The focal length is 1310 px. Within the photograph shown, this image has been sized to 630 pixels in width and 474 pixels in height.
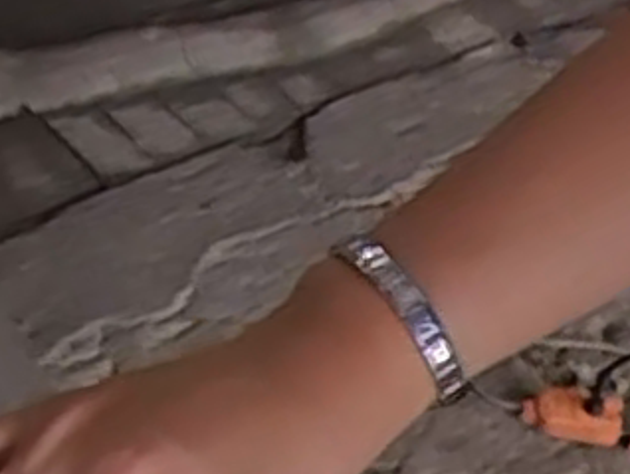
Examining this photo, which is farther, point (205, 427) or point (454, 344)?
point (454, 344)

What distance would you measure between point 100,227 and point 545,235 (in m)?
1.354

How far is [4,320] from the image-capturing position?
150.4 cm

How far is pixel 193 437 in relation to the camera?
336 mm

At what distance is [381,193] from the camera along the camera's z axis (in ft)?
5.933

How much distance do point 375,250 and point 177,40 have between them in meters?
1.652

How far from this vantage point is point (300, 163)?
6.137 ft

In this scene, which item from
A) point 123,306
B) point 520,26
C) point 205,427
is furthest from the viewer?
point 520,26

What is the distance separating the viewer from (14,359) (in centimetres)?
146.7

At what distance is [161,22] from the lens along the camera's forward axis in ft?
6.677

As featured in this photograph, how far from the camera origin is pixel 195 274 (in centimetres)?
162.3

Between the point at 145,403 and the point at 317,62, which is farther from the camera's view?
the point at 317,62

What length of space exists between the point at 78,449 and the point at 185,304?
1.251 m

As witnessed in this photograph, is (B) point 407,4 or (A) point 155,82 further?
(B) point 407,4

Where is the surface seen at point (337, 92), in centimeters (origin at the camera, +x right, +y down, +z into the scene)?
(3.5, -22.2, 201.4)

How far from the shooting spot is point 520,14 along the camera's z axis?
7.446 feet

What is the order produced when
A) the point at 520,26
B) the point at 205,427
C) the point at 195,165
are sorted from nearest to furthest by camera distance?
the point at 205,427, the point at 195,165, the point at 520,26

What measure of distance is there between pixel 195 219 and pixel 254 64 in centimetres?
38.4

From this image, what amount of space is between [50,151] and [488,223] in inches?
56.80

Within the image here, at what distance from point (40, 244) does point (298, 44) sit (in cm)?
61.3

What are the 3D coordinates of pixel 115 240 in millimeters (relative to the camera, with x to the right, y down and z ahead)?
(-254, 5, 1660)

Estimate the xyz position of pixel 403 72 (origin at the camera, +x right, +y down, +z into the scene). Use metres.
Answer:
(0.139, -0.261, 2.088)

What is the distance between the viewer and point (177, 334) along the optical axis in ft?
5.069
